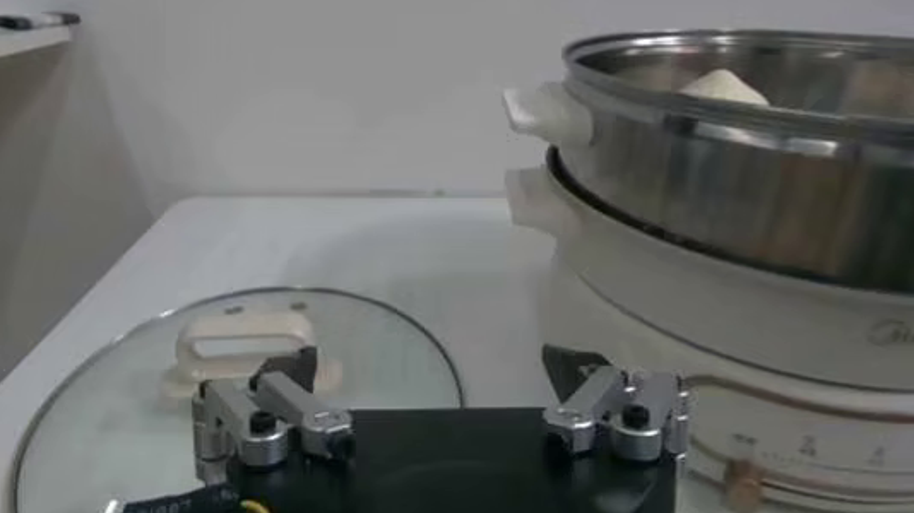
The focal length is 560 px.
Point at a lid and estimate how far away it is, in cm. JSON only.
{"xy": [106, 448], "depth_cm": 34.7}
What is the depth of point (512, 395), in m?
0.391
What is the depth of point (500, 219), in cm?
64.0
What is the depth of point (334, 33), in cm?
62.6
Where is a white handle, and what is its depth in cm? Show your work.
Position in the image: (546, 115)
Opposite edges: (507, 114), (589, 114)
Apparent size = 589 − 507 = 82 px
Real size ≈ 4.7 cm
Depth = focal length × real size ÷ apparent size = 560 × 4.7 ÷ 82 = 32.1 cm
